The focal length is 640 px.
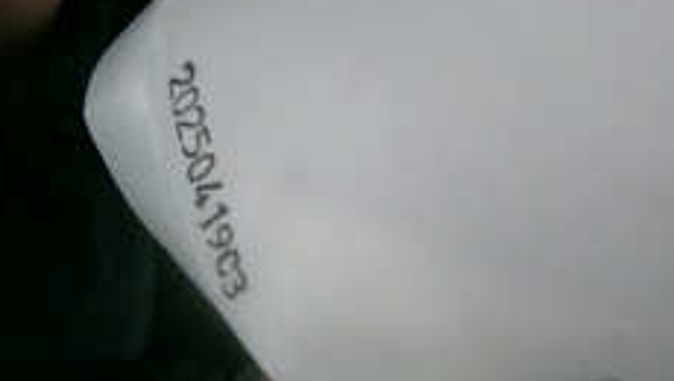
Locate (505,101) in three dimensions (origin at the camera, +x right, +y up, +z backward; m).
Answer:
(0.015, 0.008, -0.055)

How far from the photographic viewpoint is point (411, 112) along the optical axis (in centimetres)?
5.9

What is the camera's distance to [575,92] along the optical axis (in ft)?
0.168

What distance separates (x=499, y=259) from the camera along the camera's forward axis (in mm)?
55

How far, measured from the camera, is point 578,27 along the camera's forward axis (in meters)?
0.051

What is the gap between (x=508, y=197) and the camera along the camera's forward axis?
0.179 feet

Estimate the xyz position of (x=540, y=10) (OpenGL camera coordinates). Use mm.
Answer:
(17, 15, -53)

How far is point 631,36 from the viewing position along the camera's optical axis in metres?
0.049

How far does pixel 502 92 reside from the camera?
5.5cm

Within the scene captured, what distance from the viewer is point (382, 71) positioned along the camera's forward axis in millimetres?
61

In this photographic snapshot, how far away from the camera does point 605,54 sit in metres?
0.050

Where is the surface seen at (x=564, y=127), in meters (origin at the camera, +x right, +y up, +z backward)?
(0.019, 0.005, -0.052)
